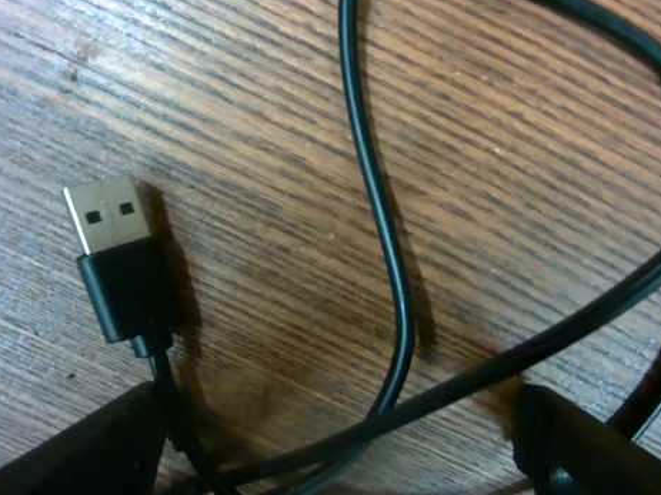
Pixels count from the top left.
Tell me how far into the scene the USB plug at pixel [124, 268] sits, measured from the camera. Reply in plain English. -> Roughly 0.089 metres.
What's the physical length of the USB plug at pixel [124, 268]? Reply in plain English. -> 0.036 metres end to end.
